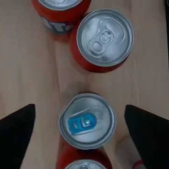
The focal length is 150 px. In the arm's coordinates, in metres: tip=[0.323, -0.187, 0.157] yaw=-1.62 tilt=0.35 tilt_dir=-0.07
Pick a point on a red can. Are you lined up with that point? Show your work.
Red can: pixel (104, 38)
Where the gripper would land: (78, 107)
Gap right in the picture ≈ 0.025 m
Gap up in the picture ≈ 0.063 m
Picture right, in the arm's axes = (cos(yaw), sin(yaw)) = (cos(-1.62), sin(-1.62)) = (-0.049, -0.999)
Picture up, in the arm's axes = (-sin(yaw), cos(yaw)) = (0.999, -0.049)
Move = gap right × picture right + gap up × picture up = 0.025 × (-0.049, -0.999) + 0.063 × (0.999, -0.049) = (0.062, -0.028) m
Goal = tip + move = (0.323, -0.187) + (0.062, -0.028) = (0.385, -0.215) m
Length of the move = √(0.062² + (-0.028)²) = 0.068 m
Lined up (within 0.02 m)? 0.068 ≥ 0.02, so no
